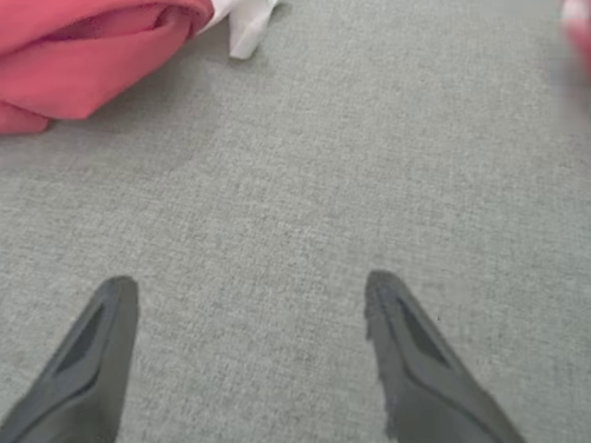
> Say which is more distant from the camera: point (91,144) or point (555,389).
point (91,144)
> What depth does the camera see point (546,269) at?
around 19.7 centimetres
> What's the distance from my viewpoint to point (215,204)?
around 20.2 centimetres
> whats closer to the camera point (99,41) or point (65,392)
point (65,392)
> is point (78,21) closer than 34 centimetres to the camera
Write 1 for yes and 0 for no.
1
> How far does point (99,41) sit from point (91,144)?
around 3.9 centimetres
> Please estimate how far point (65,392) lies from point (78,21).
around 16.0 centimetres
